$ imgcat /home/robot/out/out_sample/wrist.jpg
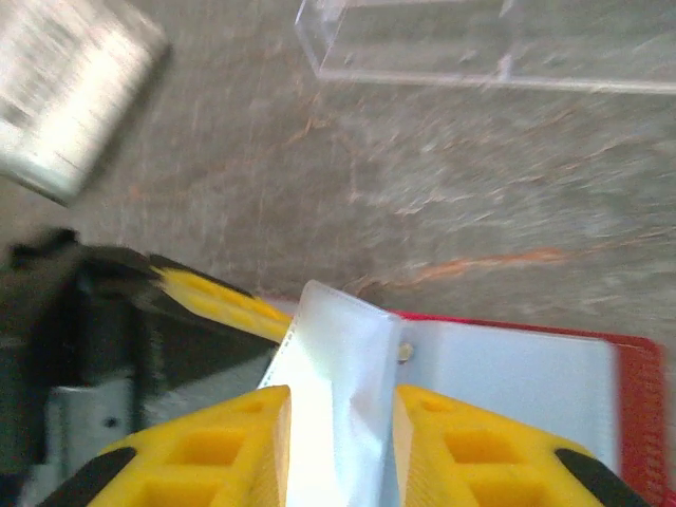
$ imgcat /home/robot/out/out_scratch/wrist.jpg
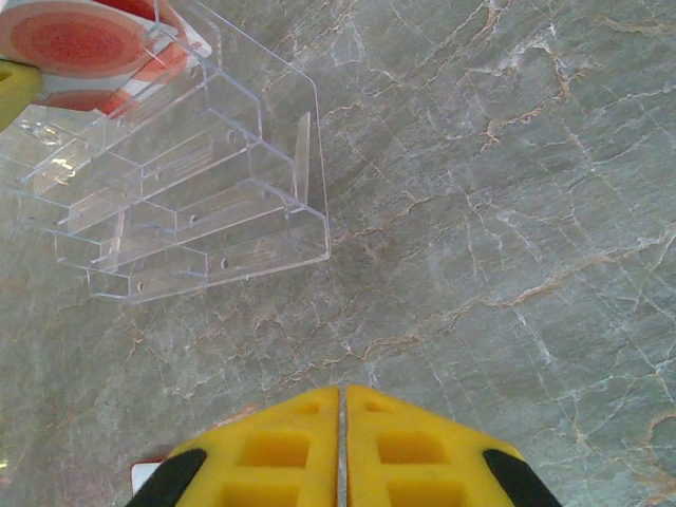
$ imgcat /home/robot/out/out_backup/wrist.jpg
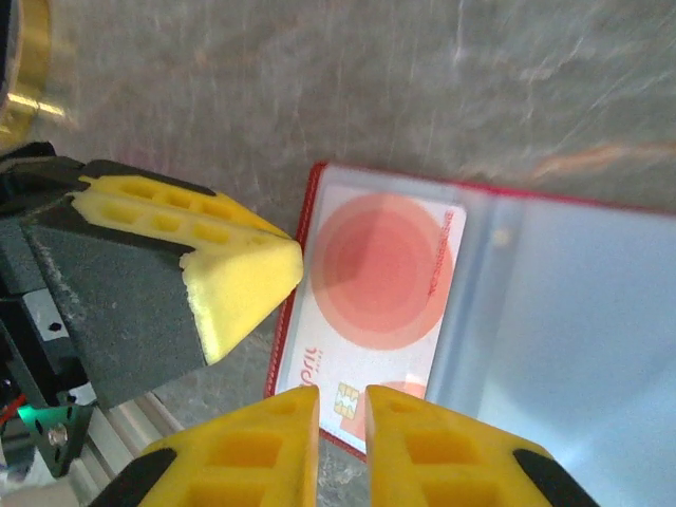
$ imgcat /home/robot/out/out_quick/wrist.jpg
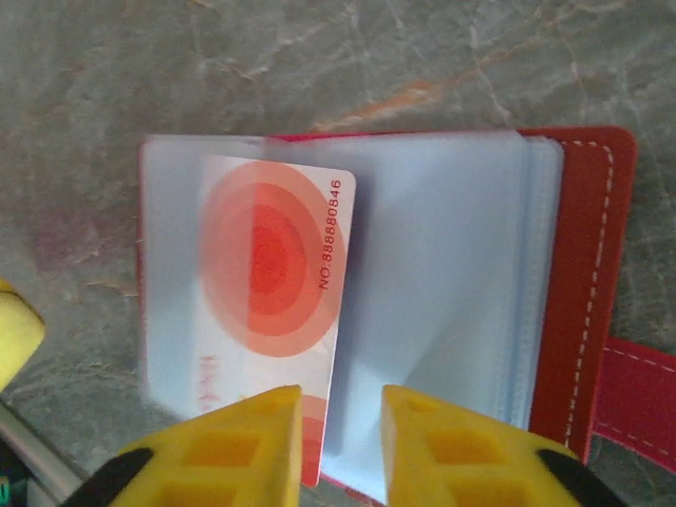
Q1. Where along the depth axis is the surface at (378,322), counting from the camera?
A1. 0.105 metres

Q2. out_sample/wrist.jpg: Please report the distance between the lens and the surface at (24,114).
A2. 0.078 metres

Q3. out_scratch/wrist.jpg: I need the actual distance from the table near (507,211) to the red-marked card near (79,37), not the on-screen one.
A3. 0.181 metres

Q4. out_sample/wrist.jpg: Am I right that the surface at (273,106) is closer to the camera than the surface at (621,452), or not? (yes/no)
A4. no

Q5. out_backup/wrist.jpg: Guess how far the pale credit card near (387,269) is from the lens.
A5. 0.143 metres

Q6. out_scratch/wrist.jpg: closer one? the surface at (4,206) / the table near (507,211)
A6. the table near (507,211)

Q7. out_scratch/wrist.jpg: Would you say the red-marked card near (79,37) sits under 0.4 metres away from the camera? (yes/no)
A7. yes

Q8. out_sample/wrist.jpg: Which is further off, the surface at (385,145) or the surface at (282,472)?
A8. the surface at (385,145)

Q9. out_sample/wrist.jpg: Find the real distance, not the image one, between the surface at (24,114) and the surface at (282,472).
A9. 0.086 metres

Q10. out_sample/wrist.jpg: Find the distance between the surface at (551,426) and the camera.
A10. 0.126 metres

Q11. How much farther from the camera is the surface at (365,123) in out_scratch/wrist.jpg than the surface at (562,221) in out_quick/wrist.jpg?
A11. 0.127 metres

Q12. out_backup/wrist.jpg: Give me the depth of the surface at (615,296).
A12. 0.105 metres

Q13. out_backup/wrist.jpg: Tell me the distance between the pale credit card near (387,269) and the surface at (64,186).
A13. 0.100 metres

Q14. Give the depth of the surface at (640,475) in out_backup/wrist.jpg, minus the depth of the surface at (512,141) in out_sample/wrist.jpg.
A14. -0.069 metres

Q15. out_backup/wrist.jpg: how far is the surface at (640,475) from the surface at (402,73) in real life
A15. 0.142 metres

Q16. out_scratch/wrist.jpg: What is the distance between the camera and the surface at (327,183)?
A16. 0.221 metres

